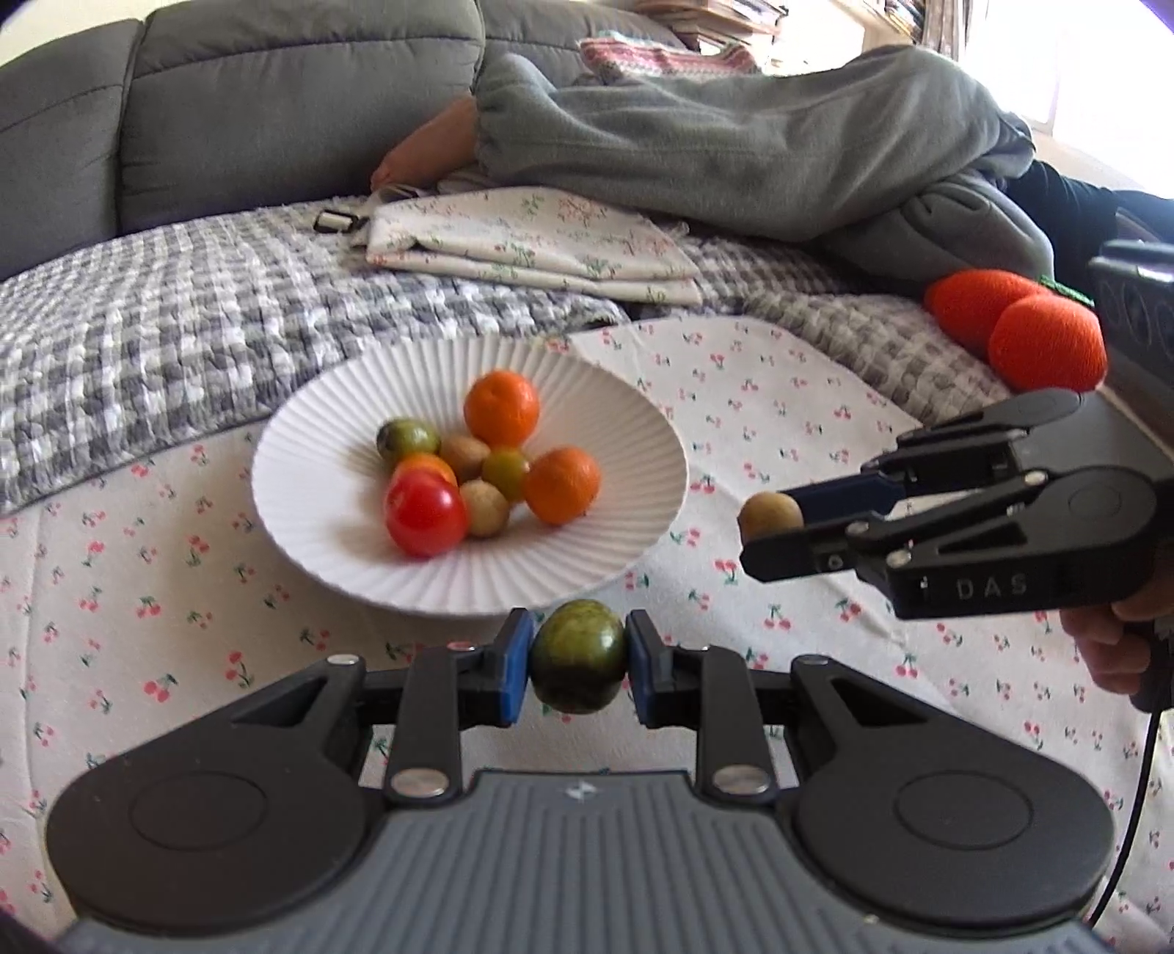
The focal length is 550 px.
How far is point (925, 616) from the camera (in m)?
0.13
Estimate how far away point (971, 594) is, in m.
0.12
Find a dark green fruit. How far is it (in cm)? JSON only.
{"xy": [578, 655], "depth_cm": 12.5}
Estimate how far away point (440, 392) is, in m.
0.32
